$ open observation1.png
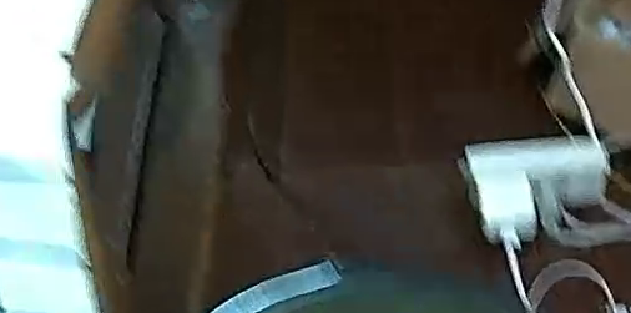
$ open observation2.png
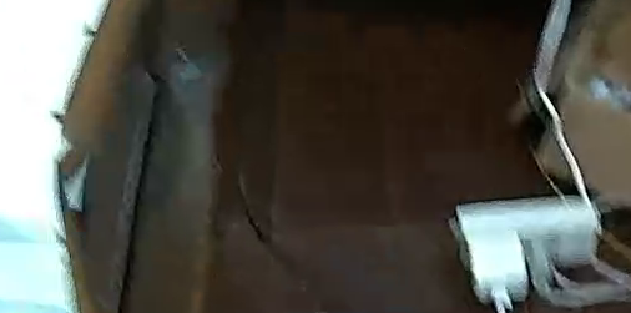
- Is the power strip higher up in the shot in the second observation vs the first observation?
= no
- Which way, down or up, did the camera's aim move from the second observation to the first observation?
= down
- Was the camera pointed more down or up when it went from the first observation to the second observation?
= up
